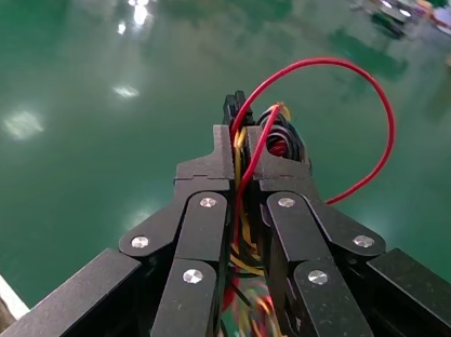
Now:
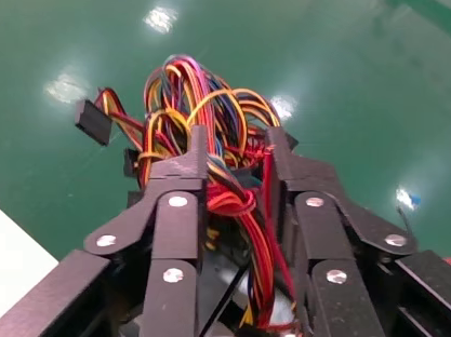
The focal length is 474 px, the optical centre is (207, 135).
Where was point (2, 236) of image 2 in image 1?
out of view
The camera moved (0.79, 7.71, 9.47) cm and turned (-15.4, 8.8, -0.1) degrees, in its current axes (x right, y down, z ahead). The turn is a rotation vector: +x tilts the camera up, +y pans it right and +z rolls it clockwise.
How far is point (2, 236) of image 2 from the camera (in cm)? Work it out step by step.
Same point in image 1: out of view, so can't triangulate
Depth by eye ≈ 60.8 cm
